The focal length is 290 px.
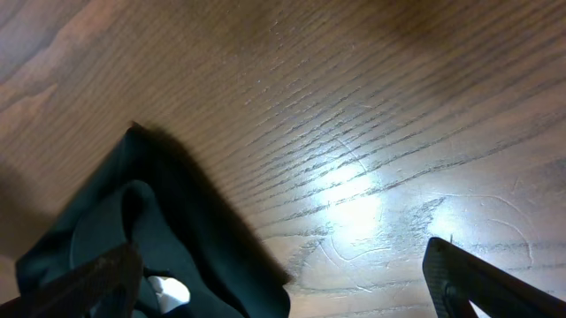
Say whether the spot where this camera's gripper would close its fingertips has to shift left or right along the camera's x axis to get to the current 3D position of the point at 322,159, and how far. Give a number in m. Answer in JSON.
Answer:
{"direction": "right", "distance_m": 0.024}

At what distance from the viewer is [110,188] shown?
20.7cm

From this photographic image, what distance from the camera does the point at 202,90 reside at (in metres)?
0.17

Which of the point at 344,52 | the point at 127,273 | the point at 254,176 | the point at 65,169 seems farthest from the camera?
the point at 65,169

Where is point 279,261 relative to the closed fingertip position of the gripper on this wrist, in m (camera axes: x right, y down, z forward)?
(-0.001, 0.040, 0.113)

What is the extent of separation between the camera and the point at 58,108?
0.681 ft

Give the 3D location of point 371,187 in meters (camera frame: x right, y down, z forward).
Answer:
(0.052, 0.017, 0.164)

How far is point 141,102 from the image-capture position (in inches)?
7.27

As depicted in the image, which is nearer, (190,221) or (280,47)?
(280,47)

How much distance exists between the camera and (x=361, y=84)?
0.14 metres

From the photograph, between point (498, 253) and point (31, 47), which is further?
point (31, 47)

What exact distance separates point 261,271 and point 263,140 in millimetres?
102

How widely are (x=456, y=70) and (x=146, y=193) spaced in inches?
7.49

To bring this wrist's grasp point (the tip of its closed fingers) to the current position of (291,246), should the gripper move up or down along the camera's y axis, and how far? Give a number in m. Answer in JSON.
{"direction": "down", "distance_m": 0.026}

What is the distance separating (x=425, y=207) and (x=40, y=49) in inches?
10.39

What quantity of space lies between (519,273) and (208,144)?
197 mm

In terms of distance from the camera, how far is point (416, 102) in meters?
0.14

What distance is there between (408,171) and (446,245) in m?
0.07

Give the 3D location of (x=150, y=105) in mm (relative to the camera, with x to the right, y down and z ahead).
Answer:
(-83, -34, 184)

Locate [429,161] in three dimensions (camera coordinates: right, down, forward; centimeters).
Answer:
(7.8, 0.2, 14.9)

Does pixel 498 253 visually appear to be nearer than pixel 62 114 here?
Yes

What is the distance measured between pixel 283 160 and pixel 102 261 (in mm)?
112

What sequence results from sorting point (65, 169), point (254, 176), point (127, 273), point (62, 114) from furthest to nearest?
point (65, 169), point (62, 114), point (254, 176), point (127, 273)

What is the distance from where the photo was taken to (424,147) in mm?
147

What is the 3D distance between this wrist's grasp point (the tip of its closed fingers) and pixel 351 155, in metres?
0.08

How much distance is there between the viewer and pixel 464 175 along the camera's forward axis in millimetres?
147

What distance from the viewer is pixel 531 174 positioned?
0.453ft
